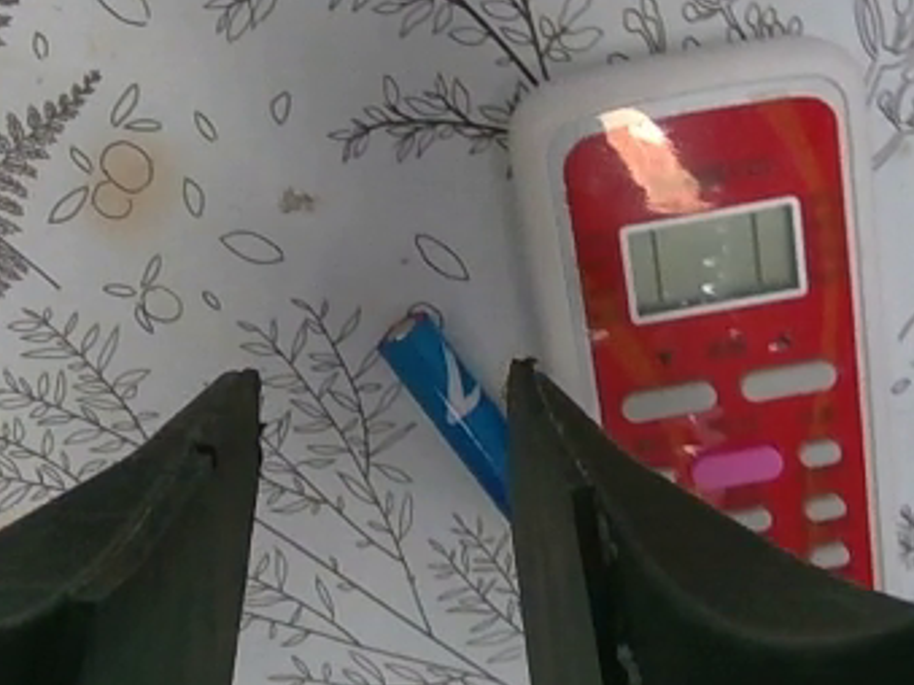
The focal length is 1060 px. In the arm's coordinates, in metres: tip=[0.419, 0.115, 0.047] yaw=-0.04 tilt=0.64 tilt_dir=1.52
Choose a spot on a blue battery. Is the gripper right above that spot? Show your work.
Blue battery: pixel (419, 351)
Where the gripper would land: (382, 332)
Gap right in the image ~ 0.006 m
Gap up in the image ~ -0.003 m
Image right, in the arm's axes = (cos(yaw), sin(yaw)) = (cos(-0.04), sin(-0.04)) = (0.999, -0.040)
Image up, in the arm's axes = (-sin(yaw), cos(yaw)) = (0.040, 0.999)
Move = gap right * image right + gap up * image up = 0.006 * (0.999, -0.040) + (-0.003) * (0.040, 0.999) = (0.006, -0.003) m
Target = tip + move = (0.419, 0.115) + (0.006, -0.003) = (0.425, 0.112) m
Distance to move = sqrt(0.006**2 + (-0.003)**2) = 0.007 m
Lined up (within 0.02 m)? 0.007 < 0.02, so yes
